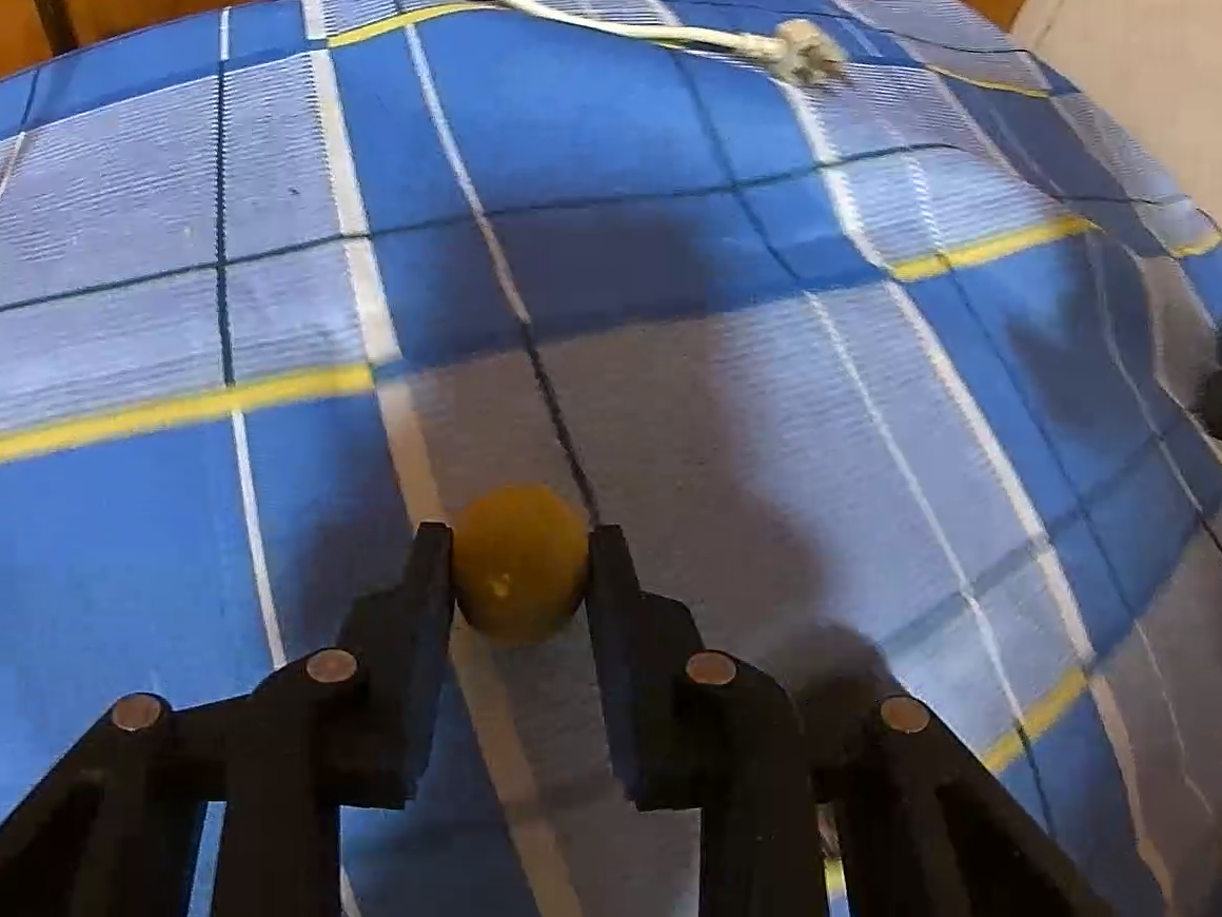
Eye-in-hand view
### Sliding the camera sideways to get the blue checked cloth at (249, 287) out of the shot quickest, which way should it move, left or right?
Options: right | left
right

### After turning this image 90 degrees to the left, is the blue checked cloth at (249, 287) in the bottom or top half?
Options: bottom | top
bottom

